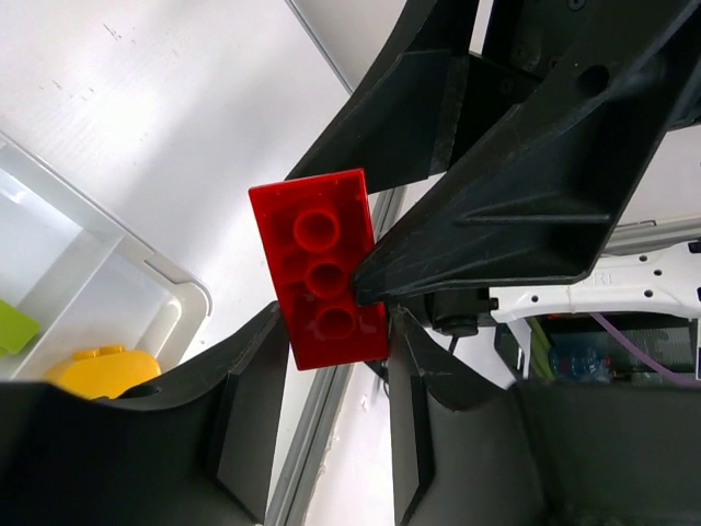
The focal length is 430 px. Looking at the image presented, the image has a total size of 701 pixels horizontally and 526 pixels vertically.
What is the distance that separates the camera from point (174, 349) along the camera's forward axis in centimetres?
31.5

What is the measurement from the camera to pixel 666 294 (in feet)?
1.291

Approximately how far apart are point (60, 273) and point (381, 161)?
0.775 ft

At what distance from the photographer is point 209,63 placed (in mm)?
409

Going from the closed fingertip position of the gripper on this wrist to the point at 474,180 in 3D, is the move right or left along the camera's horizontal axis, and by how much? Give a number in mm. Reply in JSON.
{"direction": "right", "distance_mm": 38}

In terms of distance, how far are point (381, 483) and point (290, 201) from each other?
48.1 cm

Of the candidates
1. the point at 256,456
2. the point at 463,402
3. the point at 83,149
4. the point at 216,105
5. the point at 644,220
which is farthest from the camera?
the point at 644,220

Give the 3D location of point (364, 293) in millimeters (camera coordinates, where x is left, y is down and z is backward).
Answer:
(-4, 7, -123)

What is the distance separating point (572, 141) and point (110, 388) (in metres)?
0.279

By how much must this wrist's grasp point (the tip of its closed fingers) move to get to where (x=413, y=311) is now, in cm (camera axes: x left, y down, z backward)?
(-8.4, 3.9, -38.7)

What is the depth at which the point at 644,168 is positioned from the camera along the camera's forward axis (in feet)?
0.382

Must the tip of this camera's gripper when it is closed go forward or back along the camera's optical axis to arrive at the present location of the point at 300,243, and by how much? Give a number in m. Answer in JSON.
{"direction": "back", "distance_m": 0.028}

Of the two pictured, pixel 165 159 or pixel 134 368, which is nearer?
pixel 134 368

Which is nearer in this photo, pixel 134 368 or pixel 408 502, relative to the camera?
pixel 408 502

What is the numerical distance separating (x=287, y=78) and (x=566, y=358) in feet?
13.023

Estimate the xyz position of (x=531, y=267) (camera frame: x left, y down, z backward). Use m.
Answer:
(-0.059, 0.000, -0.140)

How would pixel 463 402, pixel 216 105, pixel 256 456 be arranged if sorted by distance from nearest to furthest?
pixel 463 402
pixel 256 456
pixel 216 105

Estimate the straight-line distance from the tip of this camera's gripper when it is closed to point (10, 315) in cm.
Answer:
19.7

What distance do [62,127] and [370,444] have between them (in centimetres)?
43.3

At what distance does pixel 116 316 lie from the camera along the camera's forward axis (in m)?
0.305

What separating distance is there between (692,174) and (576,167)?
66.1cm

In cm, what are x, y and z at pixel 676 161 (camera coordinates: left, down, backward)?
(-46.5, -15.1, -60.8)

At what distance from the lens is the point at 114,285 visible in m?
0.307

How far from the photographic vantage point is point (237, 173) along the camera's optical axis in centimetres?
41.6

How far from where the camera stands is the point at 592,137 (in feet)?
0.403

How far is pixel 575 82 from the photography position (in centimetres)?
10.4

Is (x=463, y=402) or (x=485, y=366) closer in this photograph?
(x=463, y=402)
